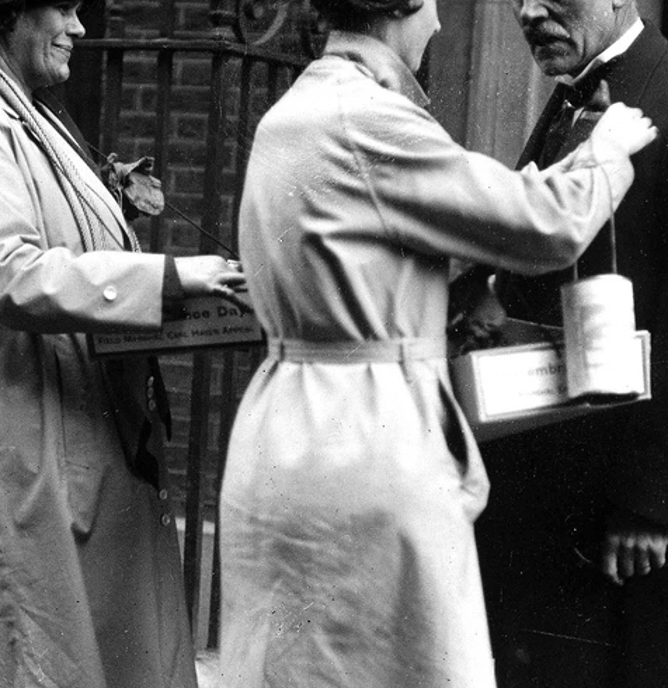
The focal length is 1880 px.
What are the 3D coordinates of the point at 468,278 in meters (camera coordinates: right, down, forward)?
(0.23, -0.11, 3.19)

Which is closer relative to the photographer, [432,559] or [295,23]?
[432,559]

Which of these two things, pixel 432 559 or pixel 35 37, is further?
pixel 35 37

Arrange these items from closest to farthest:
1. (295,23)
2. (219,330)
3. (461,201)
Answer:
(461,201) < (219,330) < (295,23)

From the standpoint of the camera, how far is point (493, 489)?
3310mm

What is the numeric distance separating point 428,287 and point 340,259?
0.57ft

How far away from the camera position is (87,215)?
3595 millimetres

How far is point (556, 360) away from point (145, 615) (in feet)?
3.41

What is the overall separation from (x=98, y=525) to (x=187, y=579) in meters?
1.63

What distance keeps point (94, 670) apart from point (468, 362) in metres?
1.02

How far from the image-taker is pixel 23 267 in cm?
329

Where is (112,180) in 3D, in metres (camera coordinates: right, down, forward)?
(-0.45, -0.33, 3.87)

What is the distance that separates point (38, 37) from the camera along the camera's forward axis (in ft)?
11.7

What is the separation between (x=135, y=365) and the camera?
360 cm

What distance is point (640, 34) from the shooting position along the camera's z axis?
3.21 metres

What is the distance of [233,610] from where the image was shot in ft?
9.53

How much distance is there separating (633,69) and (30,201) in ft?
3.61

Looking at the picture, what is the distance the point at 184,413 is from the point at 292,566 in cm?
319

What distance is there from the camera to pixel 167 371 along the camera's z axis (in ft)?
19.2

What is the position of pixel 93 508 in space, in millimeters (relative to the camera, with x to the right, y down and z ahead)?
(-450, 308, 3519)

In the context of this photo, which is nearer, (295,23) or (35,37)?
(35,37)

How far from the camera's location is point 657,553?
3.14 meters

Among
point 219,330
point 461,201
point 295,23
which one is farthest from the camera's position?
point 295,23
